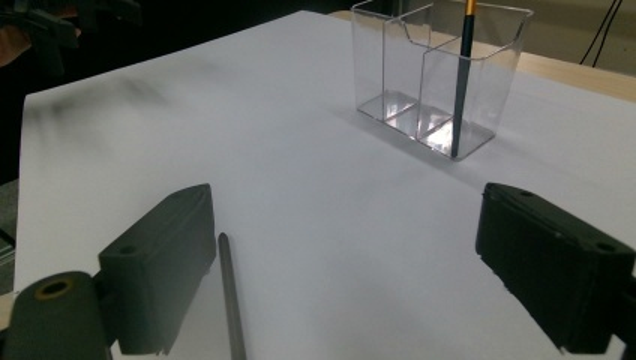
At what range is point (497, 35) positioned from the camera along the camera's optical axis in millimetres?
246

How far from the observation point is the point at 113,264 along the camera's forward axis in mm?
61

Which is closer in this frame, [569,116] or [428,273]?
[428,273]

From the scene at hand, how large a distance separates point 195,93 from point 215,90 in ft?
0.086

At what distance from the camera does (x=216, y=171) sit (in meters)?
0.293

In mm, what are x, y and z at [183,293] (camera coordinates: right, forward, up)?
(-31, 76, -27)

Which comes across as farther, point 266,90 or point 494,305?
point 266,90

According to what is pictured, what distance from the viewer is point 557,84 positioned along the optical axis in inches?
13.21

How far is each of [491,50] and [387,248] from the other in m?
0.177

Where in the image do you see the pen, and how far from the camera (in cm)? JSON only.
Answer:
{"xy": [233, 300], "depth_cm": 19.7}

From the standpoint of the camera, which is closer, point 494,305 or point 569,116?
point 494,305

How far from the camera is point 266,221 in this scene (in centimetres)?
24.2

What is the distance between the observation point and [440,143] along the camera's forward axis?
0.881 ft

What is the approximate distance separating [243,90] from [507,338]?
1.200 feet

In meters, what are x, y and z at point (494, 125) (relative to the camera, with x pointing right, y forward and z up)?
(0.147, 0.269, 0.045)

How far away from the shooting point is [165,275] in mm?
68

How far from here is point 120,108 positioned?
0.414 metres

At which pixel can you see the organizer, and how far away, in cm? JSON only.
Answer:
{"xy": [405, 68], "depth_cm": 25.9}

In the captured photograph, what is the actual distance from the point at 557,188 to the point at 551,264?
202 millimetres

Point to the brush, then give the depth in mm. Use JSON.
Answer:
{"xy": [459, 77], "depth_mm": 223}
